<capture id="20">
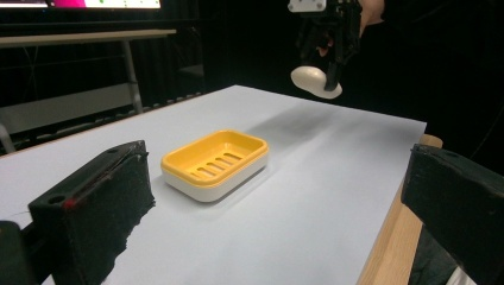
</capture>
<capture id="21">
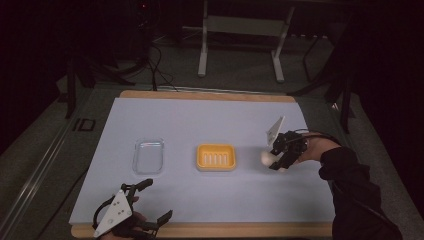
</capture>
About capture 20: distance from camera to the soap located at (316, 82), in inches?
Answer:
14.7
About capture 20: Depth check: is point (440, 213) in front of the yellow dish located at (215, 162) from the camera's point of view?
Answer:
yes
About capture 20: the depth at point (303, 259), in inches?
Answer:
9.2
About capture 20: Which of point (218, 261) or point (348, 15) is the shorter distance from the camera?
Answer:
point (218, 261)
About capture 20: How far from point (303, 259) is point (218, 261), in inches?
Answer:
3.0
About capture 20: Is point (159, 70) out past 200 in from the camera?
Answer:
no
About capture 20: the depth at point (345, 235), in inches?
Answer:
10.1
